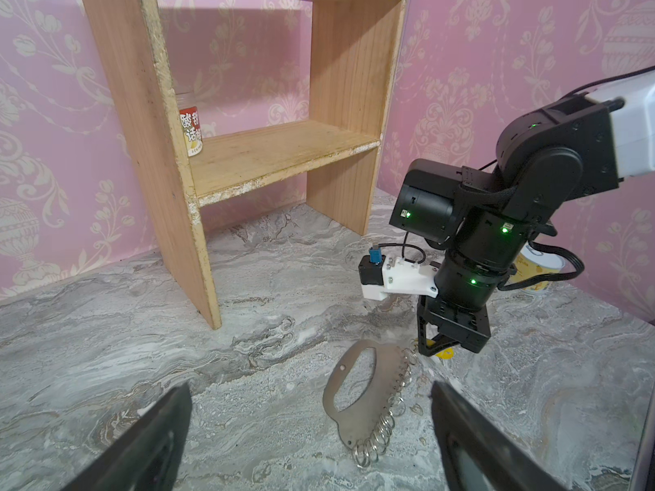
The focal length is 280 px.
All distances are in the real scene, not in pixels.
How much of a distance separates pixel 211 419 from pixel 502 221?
376mm

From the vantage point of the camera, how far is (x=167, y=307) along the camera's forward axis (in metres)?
0.456

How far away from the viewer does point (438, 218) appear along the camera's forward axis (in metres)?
0.272

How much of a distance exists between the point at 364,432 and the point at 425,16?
85.0 centimetres

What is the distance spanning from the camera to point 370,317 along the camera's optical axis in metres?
0.478

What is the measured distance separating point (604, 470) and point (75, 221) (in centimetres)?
83.4

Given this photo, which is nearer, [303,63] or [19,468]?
[19,468]

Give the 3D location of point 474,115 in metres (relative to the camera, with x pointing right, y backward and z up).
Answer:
(0.353, -0.689, 0.296)

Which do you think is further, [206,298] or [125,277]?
[125,277]

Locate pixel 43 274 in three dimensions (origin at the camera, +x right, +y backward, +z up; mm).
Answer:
(-529, -478, -50)

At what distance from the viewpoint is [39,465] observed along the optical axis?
0.916 ft

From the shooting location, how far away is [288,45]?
589 mm

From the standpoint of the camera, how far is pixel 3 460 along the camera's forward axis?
27.9cm

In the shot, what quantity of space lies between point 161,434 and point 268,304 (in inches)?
16.17

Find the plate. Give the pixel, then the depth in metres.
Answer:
[384, 381], 0.393 metres

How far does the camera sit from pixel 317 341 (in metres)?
0.431

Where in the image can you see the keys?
[446, 353]

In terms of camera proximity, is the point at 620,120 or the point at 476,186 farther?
the point at 476,186

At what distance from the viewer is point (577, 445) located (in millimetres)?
355
